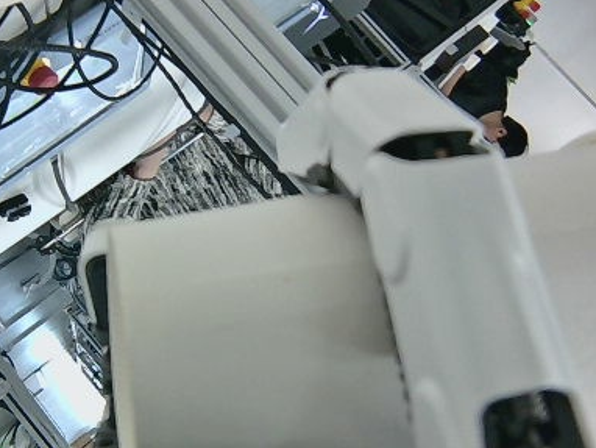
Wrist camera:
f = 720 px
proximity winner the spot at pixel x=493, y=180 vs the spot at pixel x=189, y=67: the spot at pixel x=493, y=180
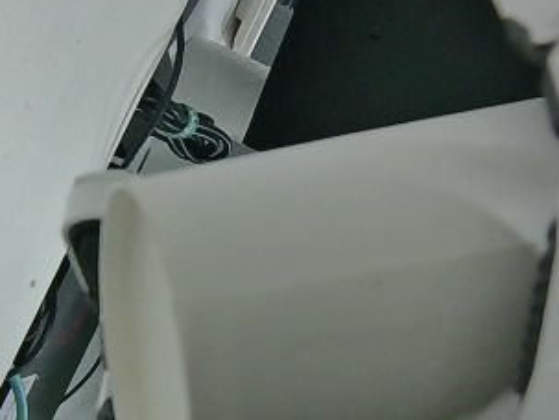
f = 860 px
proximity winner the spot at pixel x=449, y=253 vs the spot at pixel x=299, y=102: the spot at pixel x=449, y=253
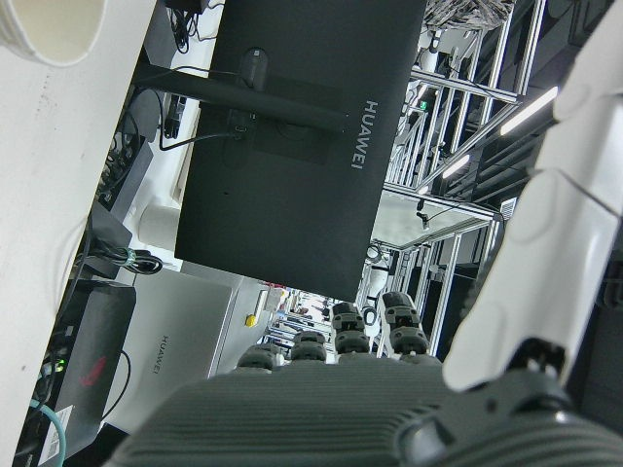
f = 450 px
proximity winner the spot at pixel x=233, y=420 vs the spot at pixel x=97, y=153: the spot at pixel x=233, y=420
